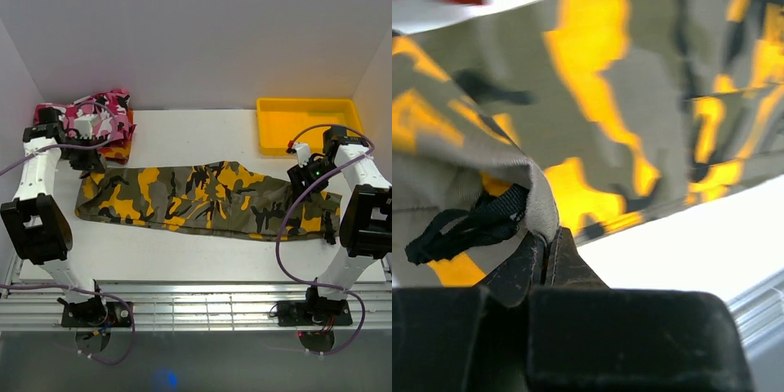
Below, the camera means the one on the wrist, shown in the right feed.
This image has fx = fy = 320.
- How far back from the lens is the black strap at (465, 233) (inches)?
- 5.6 in
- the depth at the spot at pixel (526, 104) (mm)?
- 273 mm
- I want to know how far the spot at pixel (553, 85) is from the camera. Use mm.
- 277 mm
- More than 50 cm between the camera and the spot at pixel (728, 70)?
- no
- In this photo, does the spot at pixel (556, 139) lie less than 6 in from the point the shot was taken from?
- no
